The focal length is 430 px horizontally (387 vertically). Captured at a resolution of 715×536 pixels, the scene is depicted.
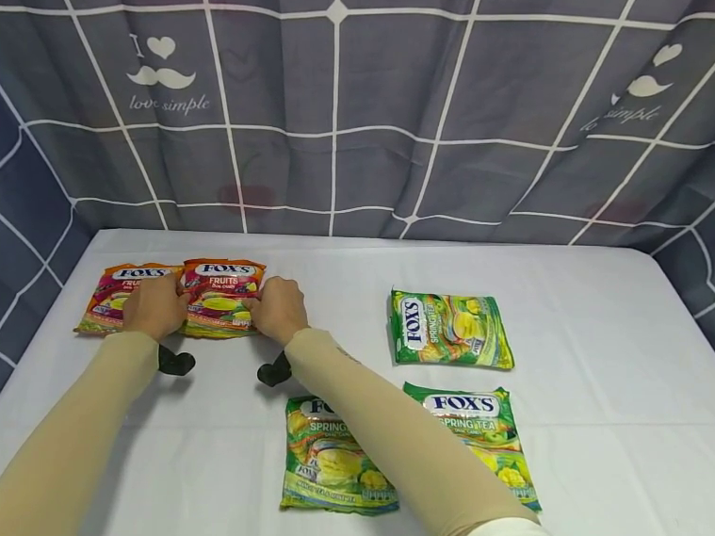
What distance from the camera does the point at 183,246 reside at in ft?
2.466

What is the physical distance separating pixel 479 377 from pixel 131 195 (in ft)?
2.082

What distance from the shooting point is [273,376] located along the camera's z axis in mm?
530

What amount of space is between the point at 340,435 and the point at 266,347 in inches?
7.13

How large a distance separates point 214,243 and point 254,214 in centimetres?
9.4

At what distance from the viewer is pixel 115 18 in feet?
1.588

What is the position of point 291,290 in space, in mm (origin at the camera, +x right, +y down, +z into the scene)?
(-93, 35, 603)

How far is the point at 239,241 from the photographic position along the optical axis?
77.2 centimetres

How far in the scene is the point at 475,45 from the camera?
20.68 inches

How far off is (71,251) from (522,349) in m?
0.741

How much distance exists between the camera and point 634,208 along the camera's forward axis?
2.555 ft

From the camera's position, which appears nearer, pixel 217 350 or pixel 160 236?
pixel 217 350

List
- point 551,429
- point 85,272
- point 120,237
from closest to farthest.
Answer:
point 551,429 < point 85,272 < point 120,237

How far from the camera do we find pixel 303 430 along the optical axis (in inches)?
20.68

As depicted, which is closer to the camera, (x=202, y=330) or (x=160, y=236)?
(x=202, y=330)

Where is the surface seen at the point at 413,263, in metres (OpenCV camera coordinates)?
(0.095, -0.008, 0.772)

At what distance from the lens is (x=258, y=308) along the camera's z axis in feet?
1.905

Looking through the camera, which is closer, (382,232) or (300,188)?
(300,188)

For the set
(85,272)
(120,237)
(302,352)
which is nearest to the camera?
(302,352)

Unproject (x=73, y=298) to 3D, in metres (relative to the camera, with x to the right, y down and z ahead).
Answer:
(-0.452, 0.054, 0.647)

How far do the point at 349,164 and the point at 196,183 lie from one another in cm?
25.0

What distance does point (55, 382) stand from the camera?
1.841 feet

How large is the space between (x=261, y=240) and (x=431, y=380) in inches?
15.50
